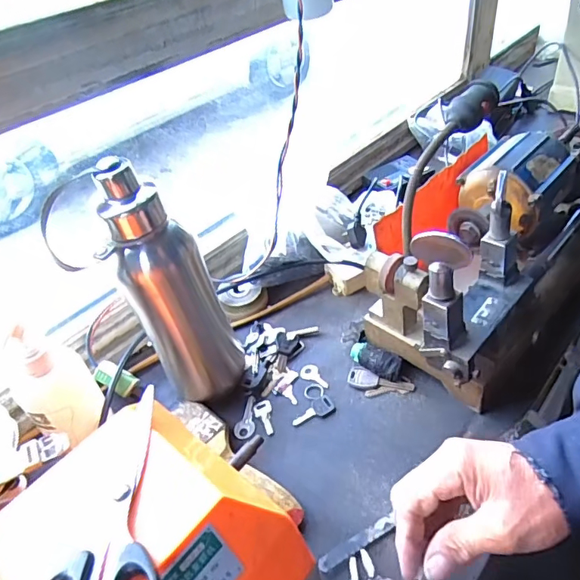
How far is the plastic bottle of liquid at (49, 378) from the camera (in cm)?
45.0
